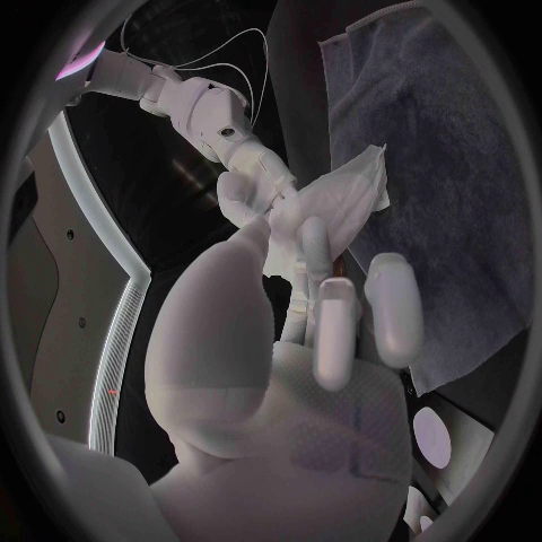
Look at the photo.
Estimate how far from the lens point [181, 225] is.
Around 1.115m.
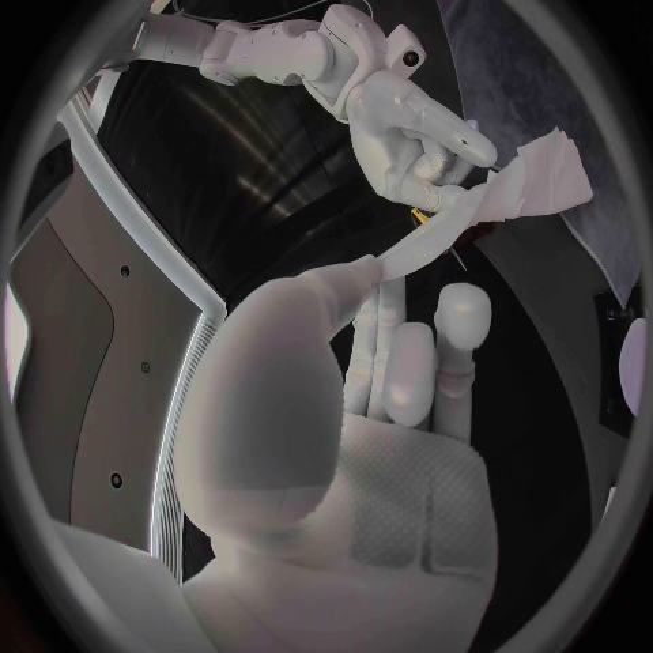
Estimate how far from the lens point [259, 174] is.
Around 0.879m.
